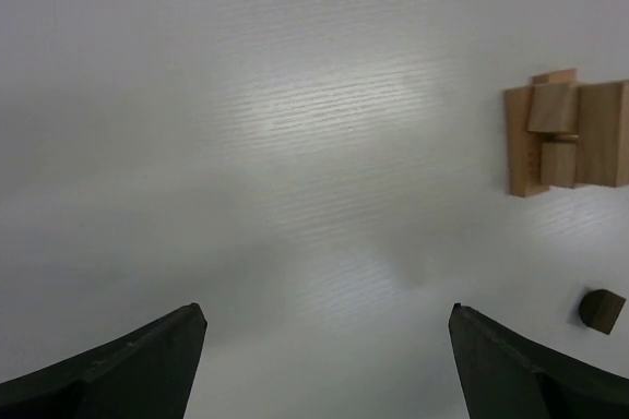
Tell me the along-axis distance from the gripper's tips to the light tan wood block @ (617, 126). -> About 132 millimeters along the axis.
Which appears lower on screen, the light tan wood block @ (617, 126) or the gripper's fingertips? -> The gripper's fingertips are lower in the picture.
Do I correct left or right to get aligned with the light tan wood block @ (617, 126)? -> The light tan wood block @ (617, 126)? right.
